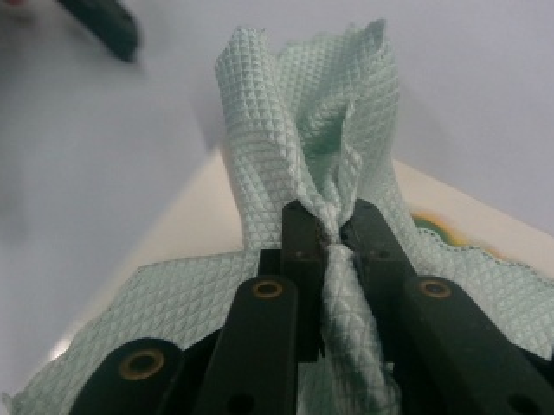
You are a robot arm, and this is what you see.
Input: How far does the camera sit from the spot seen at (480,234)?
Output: 11.1 centimetres.
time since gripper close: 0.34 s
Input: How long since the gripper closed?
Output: It has been 0.34 s since the gripper closed.
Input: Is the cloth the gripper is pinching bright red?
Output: No, the cloth is a pale mint green.
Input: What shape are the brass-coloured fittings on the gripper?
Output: round rings
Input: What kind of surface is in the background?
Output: a plain pale tabletop
